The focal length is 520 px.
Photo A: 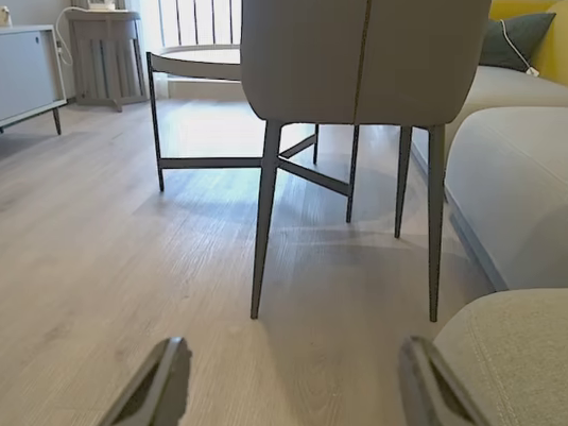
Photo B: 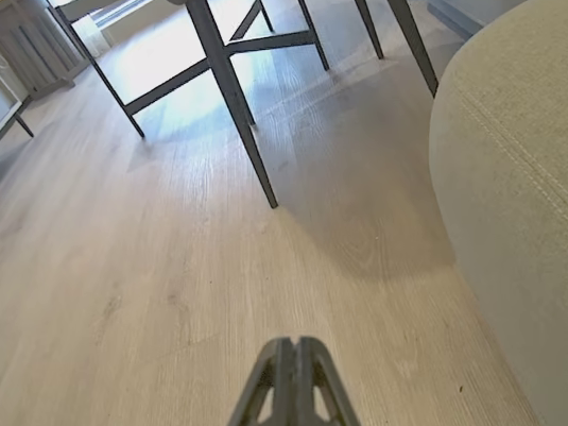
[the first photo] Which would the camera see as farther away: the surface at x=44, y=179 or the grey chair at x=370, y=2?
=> The surface at x=44, y=179.
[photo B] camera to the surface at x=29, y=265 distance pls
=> Around 148 centimetres.
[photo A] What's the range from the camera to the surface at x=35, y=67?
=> Around 245 centimetres.
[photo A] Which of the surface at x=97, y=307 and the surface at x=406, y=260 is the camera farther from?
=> The surface at x=406, y=260.
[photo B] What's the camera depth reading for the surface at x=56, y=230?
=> Around 160 centimetres.
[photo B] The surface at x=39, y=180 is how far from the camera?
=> Around 210 centimetres.
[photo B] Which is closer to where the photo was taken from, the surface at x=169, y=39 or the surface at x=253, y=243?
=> The surface at x=253, y=243.
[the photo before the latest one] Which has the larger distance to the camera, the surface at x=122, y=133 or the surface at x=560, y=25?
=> The surface at x=122, y=133.
